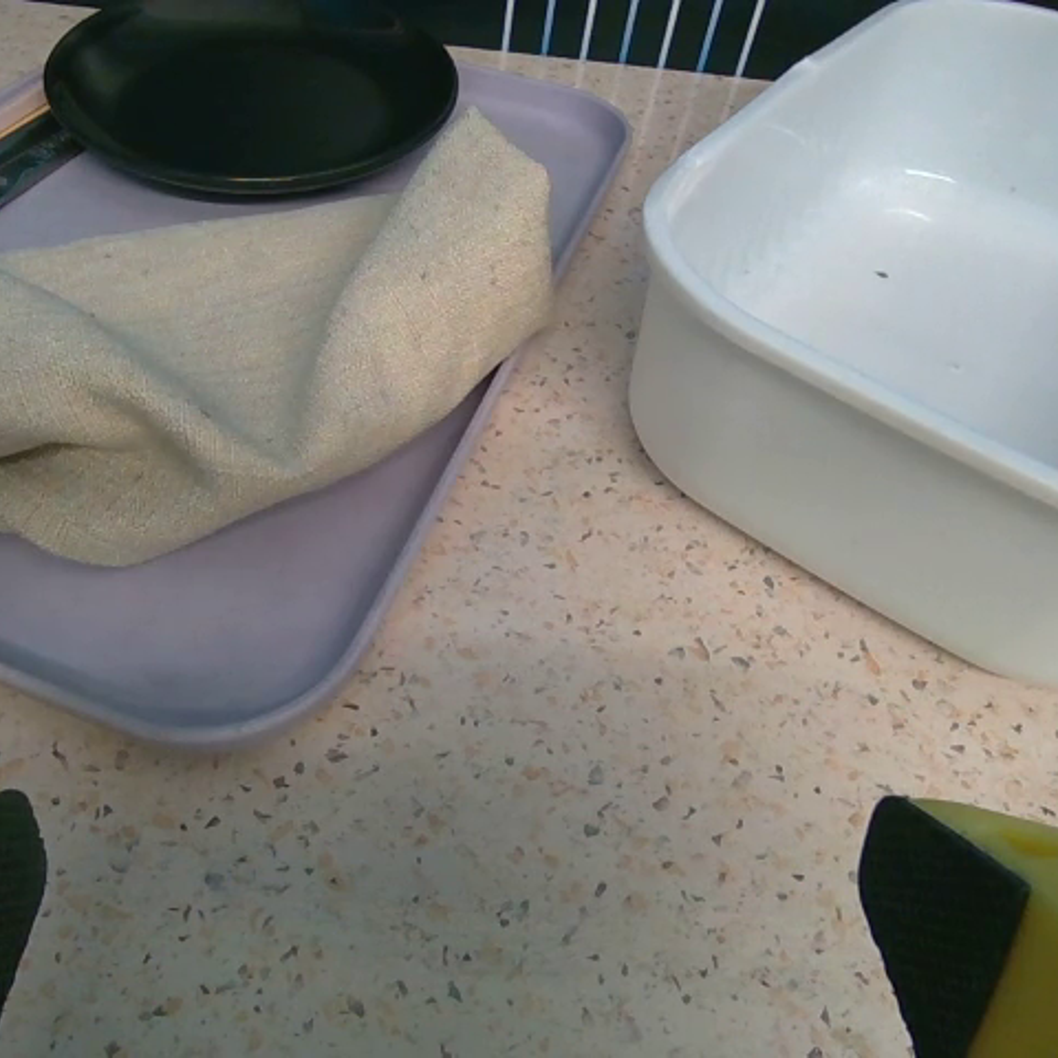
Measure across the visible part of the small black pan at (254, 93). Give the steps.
True span ≈ 14.9 cm
Edges: (49, 100), (455, 100)
Span in pixels = 455 − 49 = 406 px
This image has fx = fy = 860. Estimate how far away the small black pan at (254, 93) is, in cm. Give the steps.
Distance = focal length × true span ÷ span in pixels = 860 × 14.9 ÷ 406 = 31.6 cm
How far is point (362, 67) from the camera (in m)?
0.35
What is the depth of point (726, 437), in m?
0.20
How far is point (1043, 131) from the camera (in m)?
0.30
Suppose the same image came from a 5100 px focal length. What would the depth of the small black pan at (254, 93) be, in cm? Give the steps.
Distance = focal length × true span ÷ span in pixels = 5100 × 14.9 ÷ 406 = 187.2 cm
